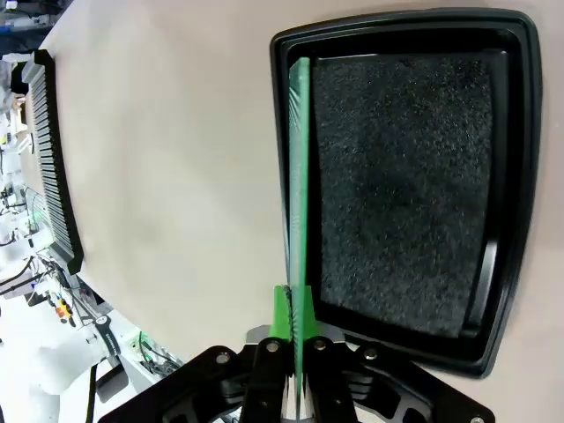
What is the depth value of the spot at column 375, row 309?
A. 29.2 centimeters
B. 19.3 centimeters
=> B
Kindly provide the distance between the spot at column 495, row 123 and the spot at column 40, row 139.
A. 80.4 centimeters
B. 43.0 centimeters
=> A
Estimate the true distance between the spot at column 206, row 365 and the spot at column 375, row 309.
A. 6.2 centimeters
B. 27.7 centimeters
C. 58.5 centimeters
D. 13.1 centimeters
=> D
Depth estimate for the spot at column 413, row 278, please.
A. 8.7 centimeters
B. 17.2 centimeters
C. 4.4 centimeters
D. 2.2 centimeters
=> B
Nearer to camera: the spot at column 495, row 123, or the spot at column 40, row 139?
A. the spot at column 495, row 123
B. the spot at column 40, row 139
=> A
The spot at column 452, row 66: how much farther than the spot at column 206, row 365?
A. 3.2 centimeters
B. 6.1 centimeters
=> A
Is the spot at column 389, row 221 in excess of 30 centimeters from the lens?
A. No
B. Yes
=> A
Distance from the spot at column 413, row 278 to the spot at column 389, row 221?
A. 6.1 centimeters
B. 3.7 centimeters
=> B
